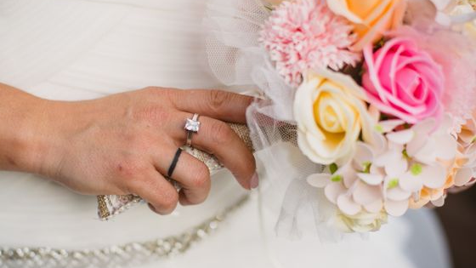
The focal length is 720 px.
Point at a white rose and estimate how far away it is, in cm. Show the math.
Location: (330, 116)
Opposite edges: (328, 70), (331, 162)
Size in pixels = √((331 − 328)² + (162 − 70)²) = 92 px
Real size ≈ 6.5 cm
Depth = focal length × real size ÷ size in pixels = 720 × 6.5 ÷ 92 = 50.9 cm
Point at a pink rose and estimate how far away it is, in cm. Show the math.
Location: (404, 81)
Opposite edges: (367, 46), (439, 116)
Size in pixels = √((439 − 367)² + (116 − 46)²) = 100 px
Real size ≈ 7.0 cm
Depth = focal length × real size ÷ size in pixels = 720 × 7.0 ÷ 100 = 50.4 cm
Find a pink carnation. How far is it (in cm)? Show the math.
Location: (307, 37)
Opposite edges: (261, 31), (352, 42)
Size in pixels = √((352 − 261)² + (42 − 31)²) = 92 px
Real size ≈ 6.6 cm
Depth = focal length × real size ÷ size in pixels = 720 × 6.6 ÷ 92 = 51.7 cm
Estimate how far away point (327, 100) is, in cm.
50.7
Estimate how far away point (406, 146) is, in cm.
51.8
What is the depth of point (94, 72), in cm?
65.9
